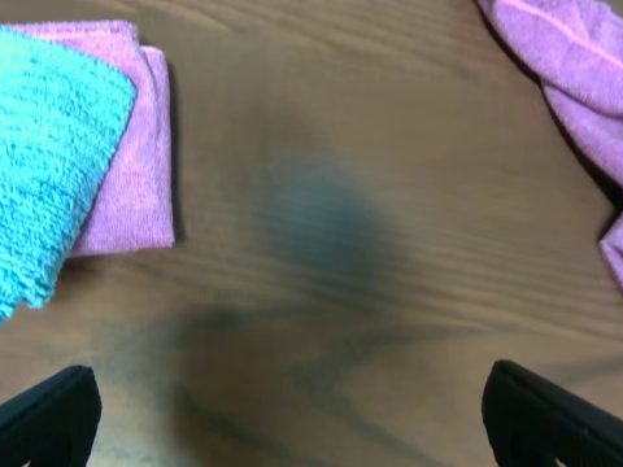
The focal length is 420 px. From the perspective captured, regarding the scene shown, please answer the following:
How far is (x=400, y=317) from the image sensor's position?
229 mm

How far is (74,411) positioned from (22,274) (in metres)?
0.09

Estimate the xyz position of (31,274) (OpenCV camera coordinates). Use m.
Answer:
(-0.105, 0.015, 0.151)

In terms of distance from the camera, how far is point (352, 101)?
279 mm

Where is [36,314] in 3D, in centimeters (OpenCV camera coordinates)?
(-13.0, 3.9, 19.0)

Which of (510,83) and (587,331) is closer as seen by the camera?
(587,331)

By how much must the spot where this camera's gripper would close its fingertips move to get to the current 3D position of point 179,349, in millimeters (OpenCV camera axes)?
(-56, 22, 104)

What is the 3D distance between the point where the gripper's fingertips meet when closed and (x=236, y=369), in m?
0.12

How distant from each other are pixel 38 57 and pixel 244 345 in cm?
16.3

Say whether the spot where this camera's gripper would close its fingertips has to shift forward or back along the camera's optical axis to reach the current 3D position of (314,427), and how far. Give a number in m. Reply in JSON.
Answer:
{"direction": "forward", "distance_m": 0.104}

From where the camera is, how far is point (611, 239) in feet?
0.88

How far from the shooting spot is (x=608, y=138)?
11.10 inches

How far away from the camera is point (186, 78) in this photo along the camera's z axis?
25.8cm

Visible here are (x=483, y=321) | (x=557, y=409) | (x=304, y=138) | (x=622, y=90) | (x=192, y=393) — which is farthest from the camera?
(x=622, y=90)

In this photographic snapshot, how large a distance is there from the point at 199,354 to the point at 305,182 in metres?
0.11

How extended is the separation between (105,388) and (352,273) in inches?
5.30

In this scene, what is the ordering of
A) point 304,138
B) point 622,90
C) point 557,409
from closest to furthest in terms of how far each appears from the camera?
point 557,409
point 304,138
point 622,90

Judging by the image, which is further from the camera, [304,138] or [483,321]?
[304,138]

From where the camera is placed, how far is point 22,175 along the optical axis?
15.9 cm

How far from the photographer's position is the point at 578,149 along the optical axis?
11.99 inches

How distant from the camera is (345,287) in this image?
229 millimetres

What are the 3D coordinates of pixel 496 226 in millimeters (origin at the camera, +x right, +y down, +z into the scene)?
(112, -4, 265)

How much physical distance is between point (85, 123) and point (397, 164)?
6.96 inches

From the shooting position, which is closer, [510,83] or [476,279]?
[476,279]

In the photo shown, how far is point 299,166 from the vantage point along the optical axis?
0.25 m

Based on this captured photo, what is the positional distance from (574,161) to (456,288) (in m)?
0.14

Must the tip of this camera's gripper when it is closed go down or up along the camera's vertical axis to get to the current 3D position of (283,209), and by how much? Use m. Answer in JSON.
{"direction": "up", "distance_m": 0.048}
